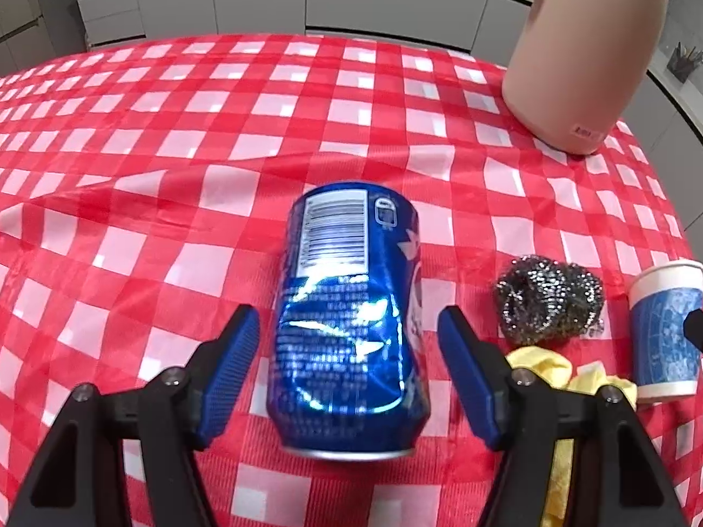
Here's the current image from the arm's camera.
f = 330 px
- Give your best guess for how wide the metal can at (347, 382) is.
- 2.1 inches
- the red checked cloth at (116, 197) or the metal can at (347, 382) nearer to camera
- the metal can
